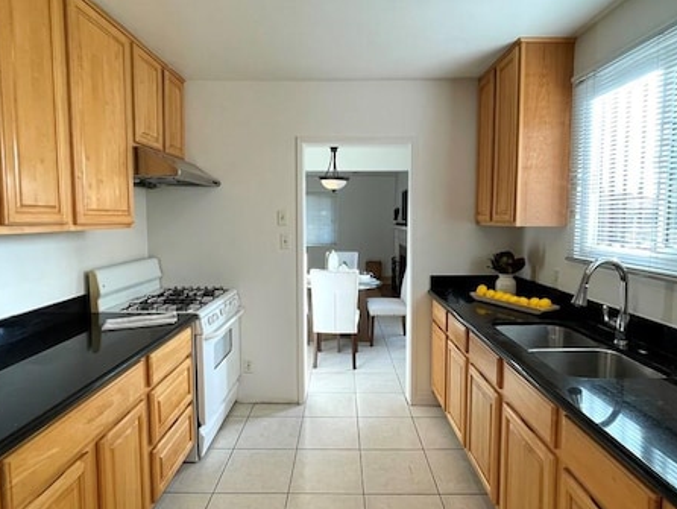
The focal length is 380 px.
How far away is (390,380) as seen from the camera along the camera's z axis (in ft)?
11.5

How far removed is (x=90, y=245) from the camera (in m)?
2.27

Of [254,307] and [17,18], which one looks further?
[254,307]

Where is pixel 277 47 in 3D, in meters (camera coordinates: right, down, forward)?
(-0.36, -1.24, 2.25)

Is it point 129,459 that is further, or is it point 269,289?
point 269,289

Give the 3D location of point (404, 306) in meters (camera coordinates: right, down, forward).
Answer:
(0.70, 0.53, 4.04)

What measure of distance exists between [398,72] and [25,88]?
82.5 inches

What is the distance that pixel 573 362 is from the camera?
1728mm

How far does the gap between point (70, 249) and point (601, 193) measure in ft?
9.36

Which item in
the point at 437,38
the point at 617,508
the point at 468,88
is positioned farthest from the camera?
the point at 468,88

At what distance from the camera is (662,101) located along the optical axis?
156cm

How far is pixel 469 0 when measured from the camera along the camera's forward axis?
173 centimetres

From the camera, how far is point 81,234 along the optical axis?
2.19 metres

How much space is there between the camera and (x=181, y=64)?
252 cm

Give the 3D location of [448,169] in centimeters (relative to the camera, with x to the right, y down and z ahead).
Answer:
(84, -65, 286)

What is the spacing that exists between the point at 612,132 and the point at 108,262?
2.95 metres

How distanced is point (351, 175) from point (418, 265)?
194 inches

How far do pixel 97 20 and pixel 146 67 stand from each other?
472 millimetres

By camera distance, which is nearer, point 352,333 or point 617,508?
point 617,508

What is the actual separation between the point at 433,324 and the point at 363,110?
5.53 ft

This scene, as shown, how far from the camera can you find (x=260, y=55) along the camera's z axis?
2.36 m

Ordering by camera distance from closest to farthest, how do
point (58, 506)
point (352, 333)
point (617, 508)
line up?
point (617, 508) < point (58, 506) < point (352, 333)

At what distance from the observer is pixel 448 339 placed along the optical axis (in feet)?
8.25
